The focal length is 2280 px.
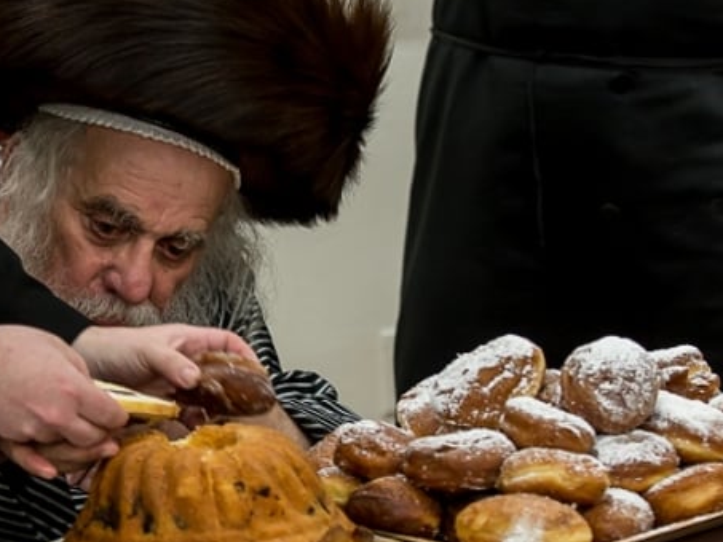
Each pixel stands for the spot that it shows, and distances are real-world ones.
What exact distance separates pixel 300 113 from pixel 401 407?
0.54m

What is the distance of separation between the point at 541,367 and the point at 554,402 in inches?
2.5

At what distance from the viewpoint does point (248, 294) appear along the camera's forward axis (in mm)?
3107

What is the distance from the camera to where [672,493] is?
228 centimetres

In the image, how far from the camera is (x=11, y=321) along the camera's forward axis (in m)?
2.55

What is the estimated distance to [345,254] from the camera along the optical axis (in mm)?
5122

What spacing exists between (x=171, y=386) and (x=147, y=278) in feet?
1.44

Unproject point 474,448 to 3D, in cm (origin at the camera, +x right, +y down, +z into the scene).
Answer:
(11, 18, 230)

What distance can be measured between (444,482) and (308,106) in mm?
763

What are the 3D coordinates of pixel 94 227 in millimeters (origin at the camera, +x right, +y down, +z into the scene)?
(-339, -56, 2887)

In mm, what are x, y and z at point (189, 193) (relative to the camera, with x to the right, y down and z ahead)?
(-218, -98, 2880)

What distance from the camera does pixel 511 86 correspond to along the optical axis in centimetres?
372

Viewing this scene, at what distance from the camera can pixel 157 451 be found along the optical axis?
2.20m

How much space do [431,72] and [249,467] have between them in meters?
1.83

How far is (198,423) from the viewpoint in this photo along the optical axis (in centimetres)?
256

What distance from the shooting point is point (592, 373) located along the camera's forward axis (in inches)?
94.2

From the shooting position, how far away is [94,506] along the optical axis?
7.28ft
